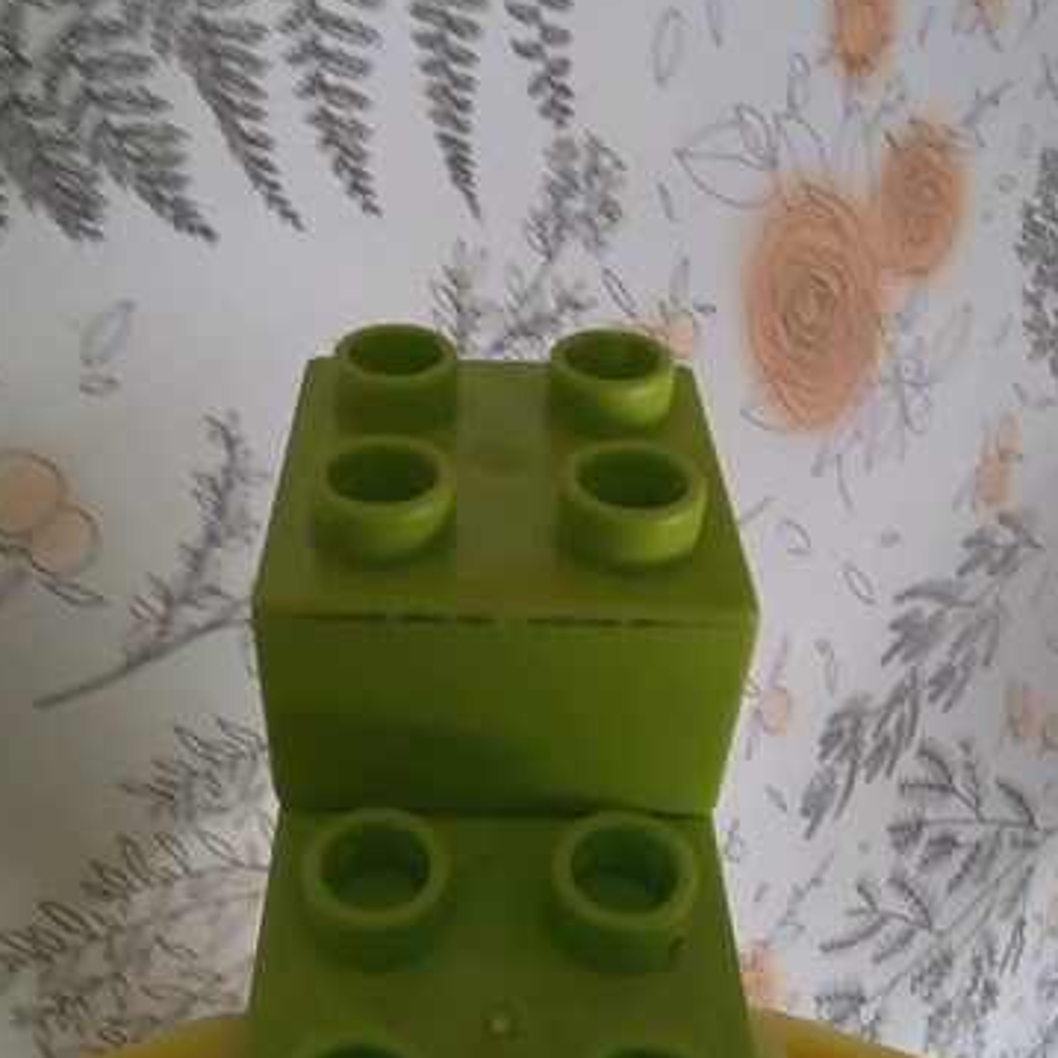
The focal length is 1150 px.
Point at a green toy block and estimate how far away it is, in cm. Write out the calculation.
Position in the image: (505, 605)
Edge pixels: (264, 564), (750, 577)
Apparent size = √((750 - 264)² + (577 - 564)²) = 486 px
Actual size ≈ 3.3 cm
Depth = focal length · actual size / apparent size = 1150 · 3.3 / 486 = 7.8 cm
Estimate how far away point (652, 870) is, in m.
0.082
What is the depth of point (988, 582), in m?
0.272
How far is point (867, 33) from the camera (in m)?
0.219
